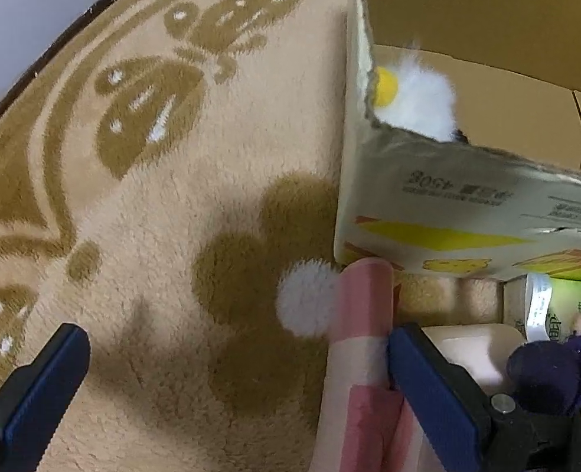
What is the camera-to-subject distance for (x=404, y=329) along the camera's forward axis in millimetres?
107

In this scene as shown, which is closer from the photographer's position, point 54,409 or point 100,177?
point 54,409

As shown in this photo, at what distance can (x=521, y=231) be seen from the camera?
3.55 inches

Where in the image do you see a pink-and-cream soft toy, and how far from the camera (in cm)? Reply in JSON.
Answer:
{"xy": [364, 397], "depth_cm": 10.7}

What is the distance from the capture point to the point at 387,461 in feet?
0.34

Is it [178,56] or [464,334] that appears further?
[178,56]

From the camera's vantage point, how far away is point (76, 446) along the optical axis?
13.8cm

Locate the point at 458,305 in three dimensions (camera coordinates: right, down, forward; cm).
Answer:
(8.1, 3.3, 15.9)

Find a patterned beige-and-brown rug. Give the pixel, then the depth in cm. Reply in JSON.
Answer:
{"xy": [127, 192], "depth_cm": 18.5}

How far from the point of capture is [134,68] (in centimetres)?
22.8

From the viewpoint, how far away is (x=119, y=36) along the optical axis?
246 millimetres

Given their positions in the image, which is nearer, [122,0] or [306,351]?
[306,351]

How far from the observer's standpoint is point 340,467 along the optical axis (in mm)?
100

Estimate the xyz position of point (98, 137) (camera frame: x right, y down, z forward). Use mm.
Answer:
(-124, -65, 209)

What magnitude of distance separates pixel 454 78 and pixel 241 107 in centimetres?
13.2

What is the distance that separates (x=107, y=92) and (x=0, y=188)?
109 millimetres

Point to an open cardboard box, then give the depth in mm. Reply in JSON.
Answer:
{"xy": [467, 221], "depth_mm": 90}

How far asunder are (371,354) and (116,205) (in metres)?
0.15

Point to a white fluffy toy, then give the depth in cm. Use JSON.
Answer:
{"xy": [420, 100], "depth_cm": 13.2}

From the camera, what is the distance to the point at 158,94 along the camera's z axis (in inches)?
8.47

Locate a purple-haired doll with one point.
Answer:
(563, 375)

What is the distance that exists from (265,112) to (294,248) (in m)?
0.08
